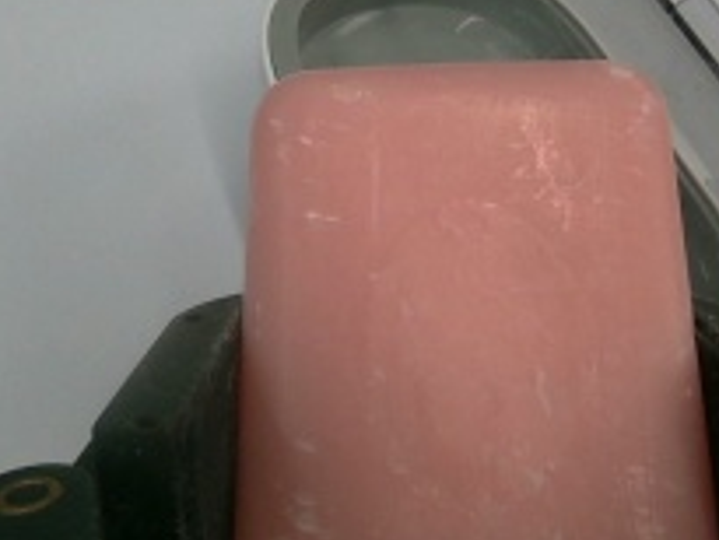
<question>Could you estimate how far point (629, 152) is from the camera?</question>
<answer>around 8.1 cm</answer>
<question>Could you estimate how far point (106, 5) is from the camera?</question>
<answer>around 23.3 cm</answer>
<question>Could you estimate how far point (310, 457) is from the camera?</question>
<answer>around 7.3 cm</answer>
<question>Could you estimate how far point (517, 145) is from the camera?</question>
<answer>around 8.2 cm</answer>
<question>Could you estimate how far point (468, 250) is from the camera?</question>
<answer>around 7.8 cm</answer>
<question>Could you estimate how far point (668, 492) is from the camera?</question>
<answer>around 7.0 cm</answer>
